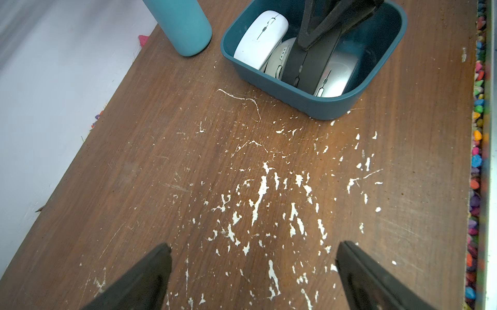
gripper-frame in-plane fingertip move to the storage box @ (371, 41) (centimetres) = 18.5 right; 11.0 up
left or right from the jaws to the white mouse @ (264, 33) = right
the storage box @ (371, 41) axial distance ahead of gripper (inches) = 9.6
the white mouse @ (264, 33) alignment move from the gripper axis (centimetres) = 2.5 right; 12.2 up
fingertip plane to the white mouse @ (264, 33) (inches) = 11.0
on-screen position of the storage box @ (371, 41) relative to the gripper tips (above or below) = above
